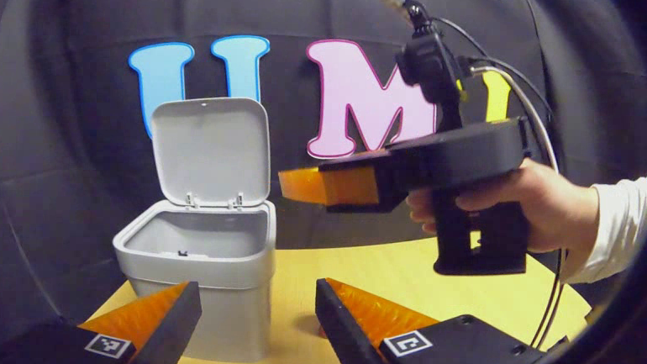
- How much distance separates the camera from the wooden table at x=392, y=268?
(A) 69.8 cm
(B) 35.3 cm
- A
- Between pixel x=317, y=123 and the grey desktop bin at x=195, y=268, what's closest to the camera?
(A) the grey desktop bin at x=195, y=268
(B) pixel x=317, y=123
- A
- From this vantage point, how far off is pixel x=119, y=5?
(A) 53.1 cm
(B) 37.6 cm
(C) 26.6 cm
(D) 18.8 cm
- B
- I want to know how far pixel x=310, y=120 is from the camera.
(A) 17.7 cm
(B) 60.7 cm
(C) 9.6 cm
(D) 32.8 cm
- B
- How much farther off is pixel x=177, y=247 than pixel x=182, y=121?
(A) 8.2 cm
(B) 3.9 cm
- A
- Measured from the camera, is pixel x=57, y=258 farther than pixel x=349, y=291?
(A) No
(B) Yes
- B
